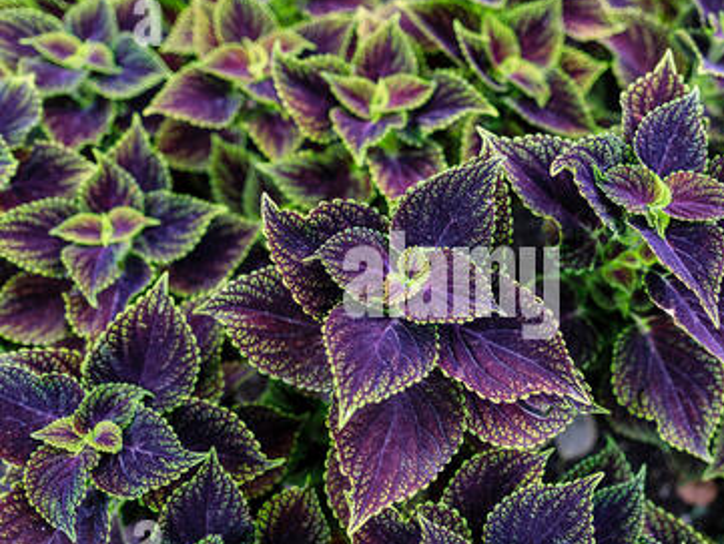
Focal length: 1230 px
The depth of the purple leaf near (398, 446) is 0.535 m.
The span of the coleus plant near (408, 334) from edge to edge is 0.157 m.
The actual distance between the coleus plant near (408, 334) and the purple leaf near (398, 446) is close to 0.050 m.
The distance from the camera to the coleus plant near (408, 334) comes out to 0.528 m.
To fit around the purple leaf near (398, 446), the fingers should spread 0.052 m.
